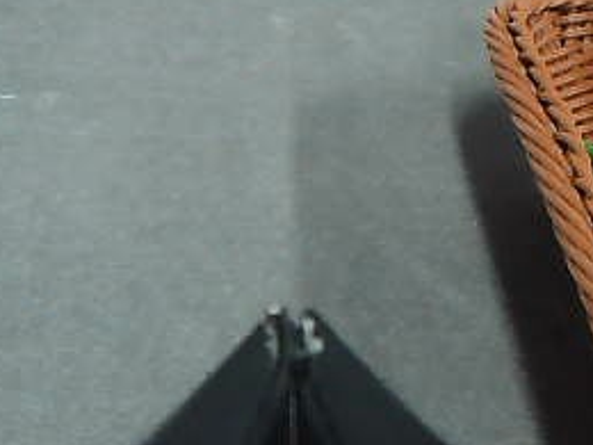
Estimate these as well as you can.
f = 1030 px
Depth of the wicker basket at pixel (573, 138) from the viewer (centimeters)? Around 27.5 centimeters
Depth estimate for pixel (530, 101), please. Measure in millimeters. Around 292 millimeters
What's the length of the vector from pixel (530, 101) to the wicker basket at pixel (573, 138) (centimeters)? Around 2.2 centimeters
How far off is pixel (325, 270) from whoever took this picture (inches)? Around 12.9 inches
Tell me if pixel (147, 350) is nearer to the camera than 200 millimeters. No
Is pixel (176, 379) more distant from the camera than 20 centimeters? Yes
